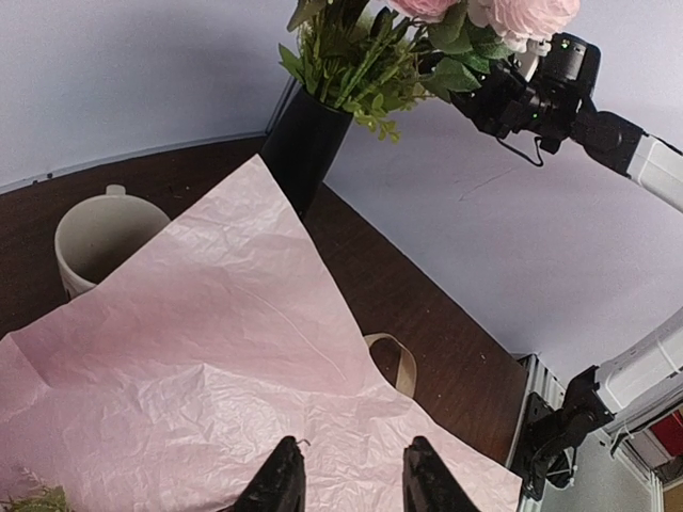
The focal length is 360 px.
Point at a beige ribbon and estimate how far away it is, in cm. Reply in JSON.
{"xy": [407, 376], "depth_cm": 44.4}
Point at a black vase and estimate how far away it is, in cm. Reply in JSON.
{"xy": [302, 146], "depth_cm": 38.4}
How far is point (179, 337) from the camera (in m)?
0.254
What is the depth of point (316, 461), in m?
0.309
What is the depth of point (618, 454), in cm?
54.8
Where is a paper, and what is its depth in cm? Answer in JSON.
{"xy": [151, 395], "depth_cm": 26.5}
